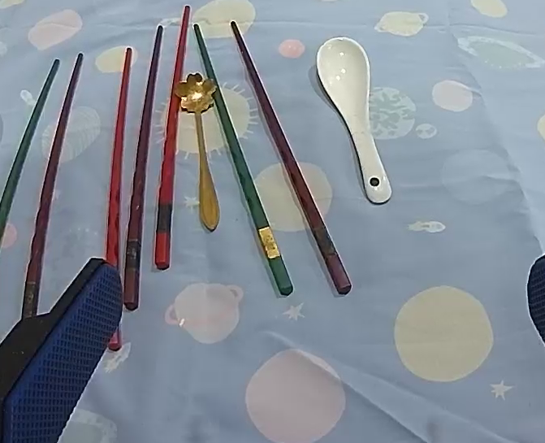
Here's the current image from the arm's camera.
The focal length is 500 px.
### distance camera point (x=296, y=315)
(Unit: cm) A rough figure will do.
26

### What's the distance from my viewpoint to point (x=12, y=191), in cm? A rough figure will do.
31

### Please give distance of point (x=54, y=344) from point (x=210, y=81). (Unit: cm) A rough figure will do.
29

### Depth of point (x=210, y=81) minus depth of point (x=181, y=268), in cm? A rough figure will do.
7

